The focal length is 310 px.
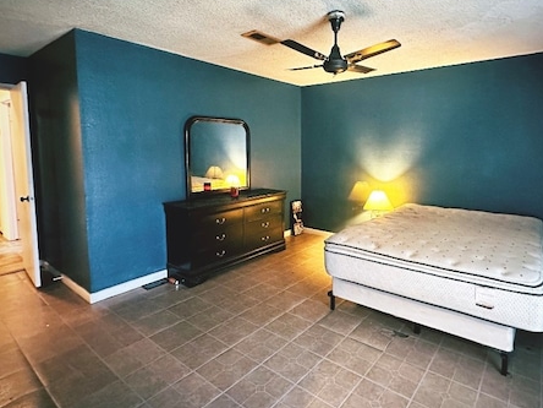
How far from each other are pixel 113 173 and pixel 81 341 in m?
1.51

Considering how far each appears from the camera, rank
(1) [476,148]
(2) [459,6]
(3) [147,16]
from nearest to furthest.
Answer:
1. (2) [459,6]
2. (3) [147,16]
3. (1) [476,148]

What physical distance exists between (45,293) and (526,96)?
5.66 m

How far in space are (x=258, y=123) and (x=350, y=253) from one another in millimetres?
2764

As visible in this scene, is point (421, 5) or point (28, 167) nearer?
point (421, 5)

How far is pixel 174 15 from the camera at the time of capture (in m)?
2.50

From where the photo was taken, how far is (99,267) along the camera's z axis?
11.2 feet

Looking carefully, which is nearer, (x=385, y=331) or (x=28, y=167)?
(x=385, y=331)

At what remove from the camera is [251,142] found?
15.0 ft

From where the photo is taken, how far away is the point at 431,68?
3.69 metres

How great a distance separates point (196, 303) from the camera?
10.7 feet

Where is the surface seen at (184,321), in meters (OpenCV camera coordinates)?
(-0.72, 1.01, 2.96)

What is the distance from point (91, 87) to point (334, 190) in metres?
3.52

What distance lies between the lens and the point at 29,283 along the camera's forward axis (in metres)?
3.97

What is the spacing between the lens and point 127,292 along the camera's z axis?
3.59 m

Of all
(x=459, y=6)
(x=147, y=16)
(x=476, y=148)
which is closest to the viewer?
(x=459, y=6)

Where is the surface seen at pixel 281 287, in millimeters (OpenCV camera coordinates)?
(154, 886, 3487)

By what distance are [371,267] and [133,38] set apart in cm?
314

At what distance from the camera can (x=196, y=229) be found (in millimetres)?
3571

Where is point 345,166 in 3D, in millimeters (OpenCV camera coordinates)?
(1240, -634, 4853)

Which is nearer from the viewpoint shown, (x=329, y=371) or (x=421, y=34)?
(x=329, y=371)

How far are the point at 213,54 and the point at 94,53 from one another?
3.76 feet

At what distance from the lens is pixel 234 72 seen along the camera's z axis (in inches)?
165
